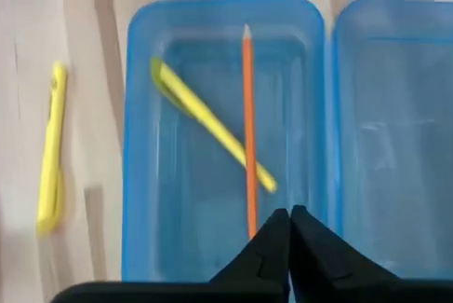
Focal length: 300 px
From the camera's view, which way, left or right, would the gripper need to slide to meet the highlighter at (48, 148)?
Left

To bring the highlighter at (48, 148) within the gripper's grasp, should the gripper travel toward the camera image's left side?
Yes

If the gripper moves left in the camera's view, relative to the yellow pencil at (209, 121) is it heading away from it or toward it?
Toward it

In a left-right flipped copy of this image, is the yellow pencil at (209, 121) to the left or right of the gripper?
Right

